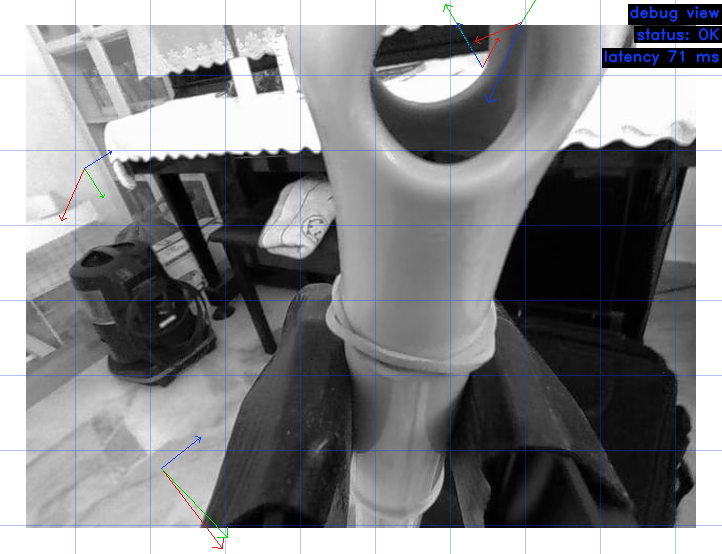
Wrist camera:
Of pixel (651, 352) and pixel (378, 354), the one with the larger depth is pixel (651, 352).
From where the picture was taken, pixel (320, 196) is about 1008 mm away.
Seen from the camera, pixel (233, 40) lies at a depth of 999 mm.
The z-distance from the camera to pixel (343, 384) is 65 mm.
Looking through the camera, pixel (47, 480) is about 1112 mm away.
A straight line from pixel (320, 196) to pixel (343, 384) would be 970 mm long.
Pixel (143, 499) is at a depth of 1014 mm.
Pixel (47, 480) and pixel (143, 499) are 318 mm apart.
